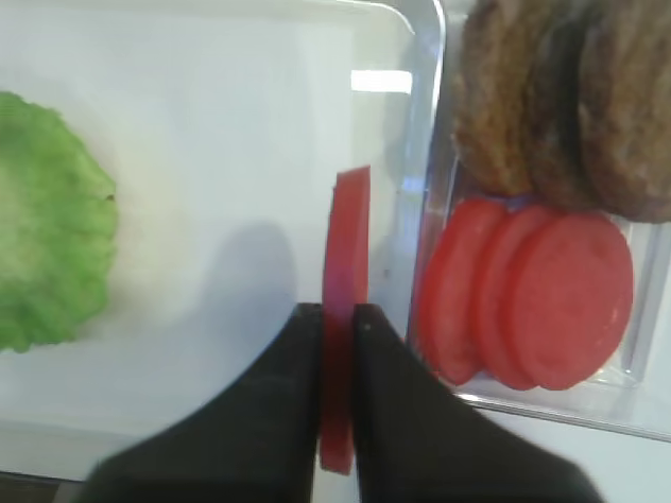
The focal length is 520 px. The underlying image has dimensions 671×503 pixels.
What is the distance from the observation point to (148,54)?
0.807 feet

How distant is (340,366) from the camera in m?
0.113

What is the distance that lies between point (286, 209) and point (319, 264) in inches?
1.27

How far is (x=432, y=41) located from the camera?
0.811ft

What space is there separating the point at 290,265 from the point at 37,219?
0.381ft

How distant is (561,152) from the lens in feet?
0.684

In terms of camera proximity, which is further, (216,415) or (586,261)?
(586,261)

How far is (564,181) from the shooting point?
8.51 inches

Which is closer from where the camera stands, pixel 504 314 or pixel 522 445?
pixel 522 445

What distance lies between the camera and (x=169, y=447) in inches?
2.44

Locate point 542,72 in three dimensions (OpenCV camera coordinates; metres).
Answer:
(0.080, -0.070, 0.200)

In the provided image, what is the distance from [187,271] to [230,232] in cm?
2.9

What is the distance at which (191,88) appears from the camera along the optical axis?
0.249 meters

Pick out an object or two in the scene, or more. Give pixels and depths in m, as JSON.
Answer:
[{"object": "round red slice", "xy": [346, 254], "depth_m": 0.116}]

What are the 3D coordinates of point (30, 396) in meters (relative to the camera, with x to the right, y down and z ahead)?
(-0.155, 0.073, 0.269)

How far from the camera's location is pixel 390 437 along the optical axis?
0.213 ft

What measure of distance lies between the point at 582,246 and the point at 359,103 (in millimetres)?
122

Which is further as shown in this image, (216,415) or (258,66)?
(258,66)
